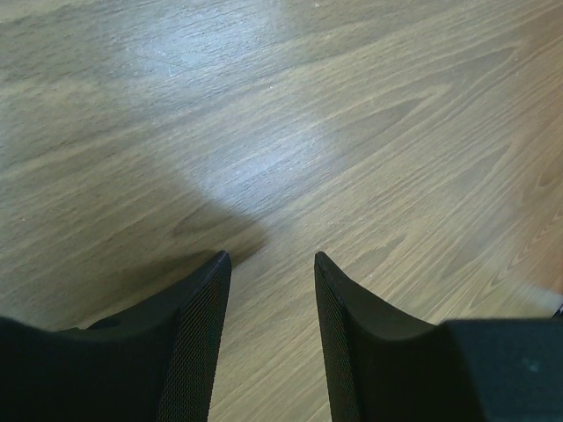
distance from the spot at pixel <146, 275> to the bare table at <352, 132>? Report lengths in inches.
The vector from the spot at pixel <146, 275> to the bare table at <352, 132> has a length of 4.6 inches.
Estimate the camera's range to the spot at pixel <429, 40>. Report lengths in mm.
The distance between the lens and the spot at pixel <429, 40> is 189 millimeters.
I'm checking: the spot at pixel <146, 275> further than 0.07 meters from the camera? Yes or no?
yes
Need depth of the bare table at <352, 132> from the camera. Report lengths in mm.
The distance from the camera to the bare table at <352, 132> is 175 millimeters.
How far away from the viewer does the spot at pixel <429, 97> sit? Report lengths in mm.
The spot at pixel <429, 97> sits 202 millimeters from the camera.
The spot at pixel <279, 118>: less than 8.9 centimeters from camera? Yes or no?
no
